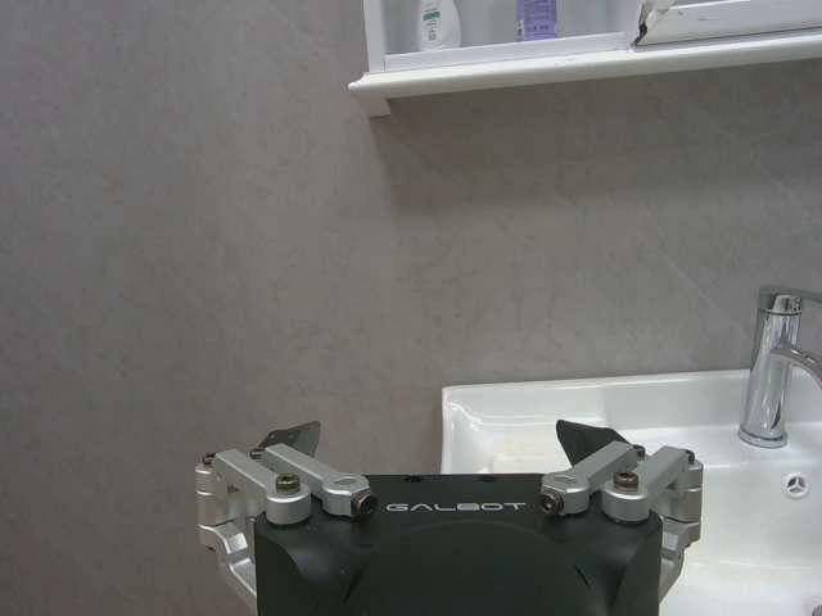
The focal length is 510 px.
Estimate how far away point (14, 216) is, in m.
0.69
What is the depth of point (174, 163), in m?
0.67
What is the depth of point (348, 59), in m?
0.63
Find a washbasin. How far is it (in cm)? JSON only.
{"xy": [754, 565], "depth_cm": 56.1}
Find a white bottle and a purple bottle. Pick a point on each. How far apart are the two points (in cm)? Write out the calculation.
White bottle: pixel (438, 28), depth ≈ 53.7 cm
Purple bottle: pixel (541, 25), depth ≈ 53.4 cm
Offset in the image plane ≈ 10.9 cm
Depth offset = 53.7 - 53.4 = 0.3 cm
Straight-line distance = √(offset in the image plane² + depth offset²) = √(10.9² + 0.3²) = 10.9 cm
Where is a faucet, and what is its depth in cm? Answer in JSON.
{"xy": [777, 353], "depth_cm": 57.8}
